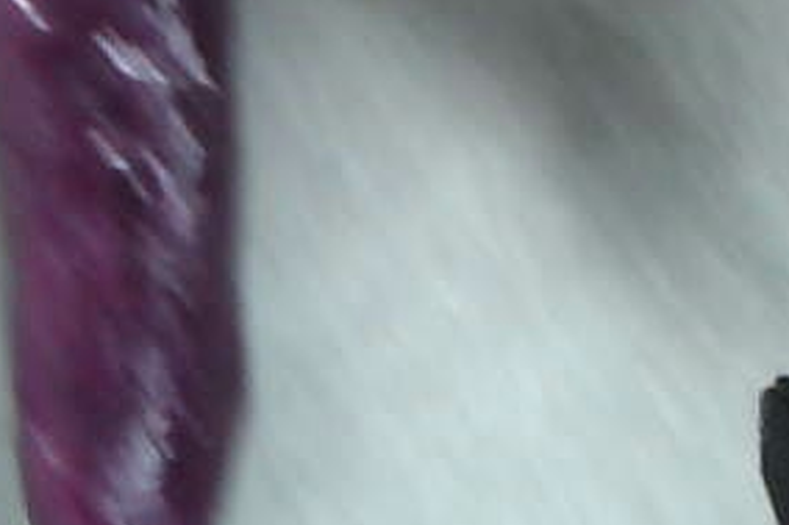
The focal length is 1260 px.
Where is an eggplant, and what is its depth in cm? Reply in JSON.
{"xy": [112, 309], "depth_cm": 17.8}
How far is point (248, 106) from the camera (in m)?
0.211
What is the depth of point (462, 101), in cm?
20.9
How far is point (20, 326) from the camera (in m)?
0.182
